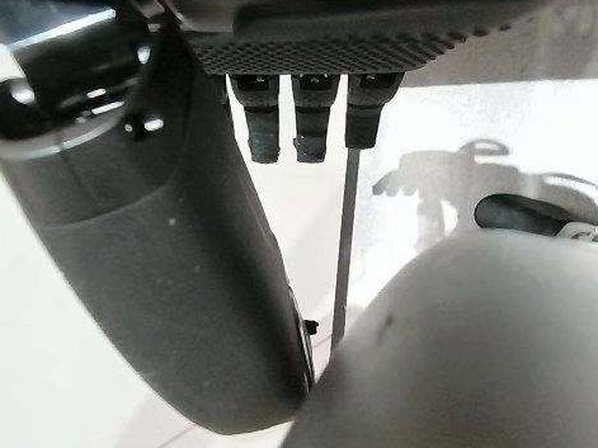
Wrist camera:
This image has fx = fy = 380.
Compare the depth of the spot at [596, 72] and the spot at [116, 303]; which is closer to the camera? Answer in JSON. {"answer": "spot at [116, 303]"}
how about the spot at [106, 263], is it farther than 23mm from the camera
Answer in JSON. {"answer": true}
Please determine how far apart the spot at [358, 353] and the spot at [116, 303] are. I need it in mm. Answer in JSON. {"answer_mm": 82}
